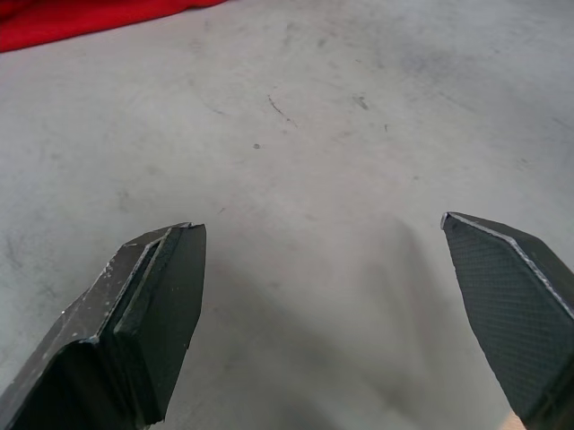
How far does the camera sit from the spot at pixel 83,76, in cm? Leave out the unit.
15.6
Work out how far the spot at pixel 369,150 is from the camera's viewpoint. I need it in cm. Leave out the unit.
14.5
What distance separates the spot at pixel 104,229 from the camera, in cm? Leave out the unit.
11.2
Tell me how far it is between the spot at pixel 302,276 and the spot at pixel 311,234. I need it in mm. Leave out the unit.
16
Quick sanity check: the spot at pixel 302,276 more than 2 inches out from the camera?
yep
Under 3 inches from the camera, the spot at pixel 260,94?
nope
